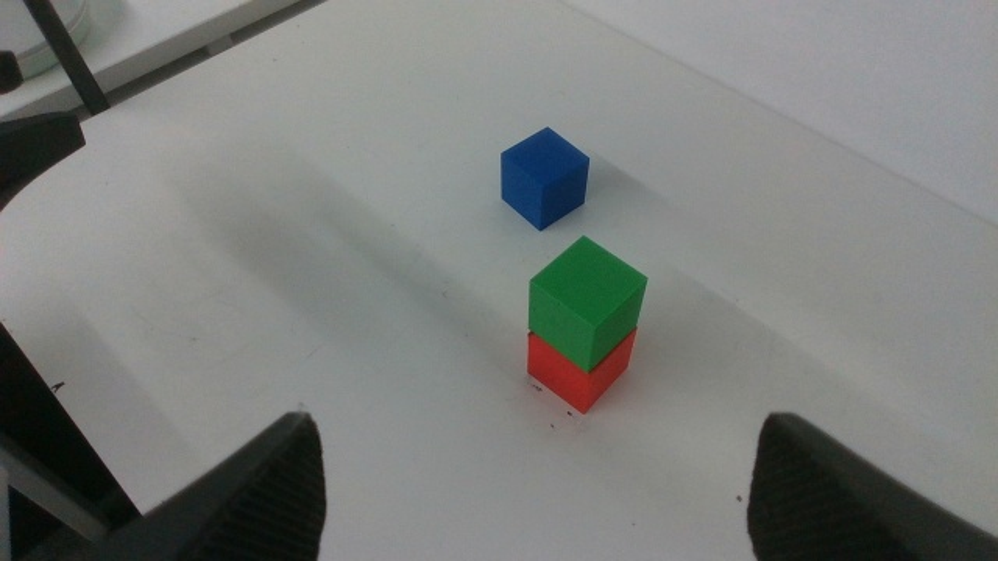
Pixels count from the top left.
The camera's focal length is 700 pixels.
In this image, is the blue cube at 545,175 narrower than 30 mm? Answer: no
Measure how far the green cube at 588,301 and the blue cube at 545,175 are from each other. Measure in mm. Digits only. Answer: 174
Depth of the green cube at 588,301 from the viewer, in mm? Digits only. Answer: 399
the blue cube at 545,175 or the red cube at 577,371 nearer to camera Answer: red cube
